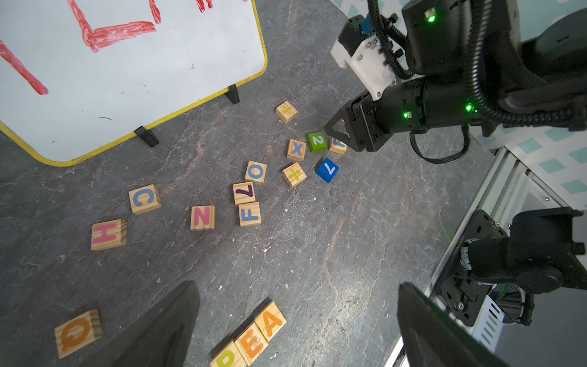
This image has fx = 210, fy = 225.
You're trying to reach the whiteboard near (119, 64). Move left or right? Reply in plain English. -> Aligning the TCP with the whiteboard near (119, 64) requires a shift to the left.
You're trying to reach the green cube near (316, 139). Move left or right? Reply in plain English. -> Aligning the TCP with the green cube near (316, 139) requires a shift to the right.
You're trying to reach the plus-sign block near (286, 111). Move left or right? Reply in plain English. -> Aligning the TCP with the plus-sign block near (286, 111) requires a shift to the left.
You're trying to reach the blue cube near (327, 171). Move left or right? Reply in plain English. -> Aligning the TCP with the blue cube near (327, 171) requires a shift to the right.
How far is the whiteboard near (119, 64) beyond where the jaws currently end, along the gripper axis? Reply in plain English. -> The forward offset of the whiteboard near (119, 64) from the gripper's fingertips along the gripper's axis is 22.9 cm.
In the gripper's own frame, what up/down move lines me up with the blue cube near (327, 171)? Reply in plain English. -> The up/down move of the end effector in its own frame that lines it up with the blue cube near (327, 171) is 6.3 cm down.
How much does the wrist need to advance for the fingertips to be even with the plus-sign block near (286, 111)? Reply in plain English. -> The forward offset of the plus-sign block near (286, 111) from the gripper's fingertips along the gripper's axis is 33.2 cm.
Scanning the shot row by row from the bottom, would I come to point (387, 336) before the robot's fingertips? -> Yes.
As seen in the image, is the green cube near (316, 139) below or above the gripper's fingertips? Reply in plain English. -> The green cube near (316, 139) appears above the gripper's fingertips in the image.
